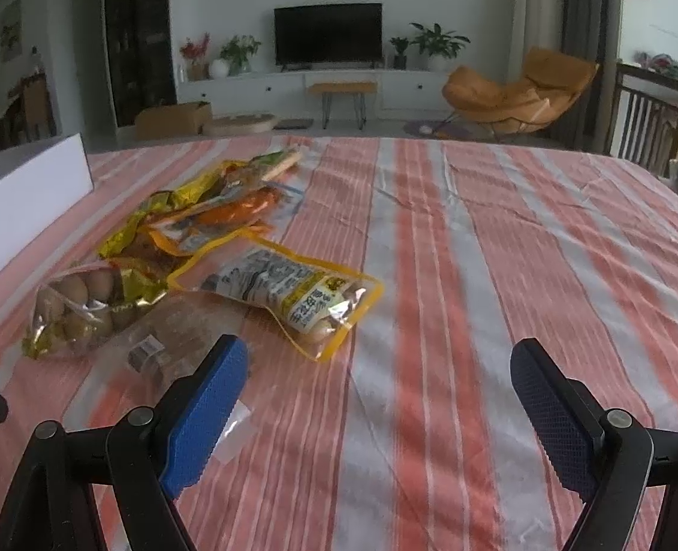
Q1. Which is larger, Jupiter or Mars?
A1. Jupiter is larger.

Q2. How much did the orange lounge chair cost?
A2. I can't tell the chair's price from the photo.

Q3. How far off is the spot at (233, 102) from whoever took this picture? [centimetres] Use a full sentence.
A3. The spot at (233, 102) lies at roughly 281.8 cm from the camera.

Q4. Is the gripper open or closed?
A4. The gripper is open.

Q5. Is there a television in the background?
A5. Yes, there is a television in the background.

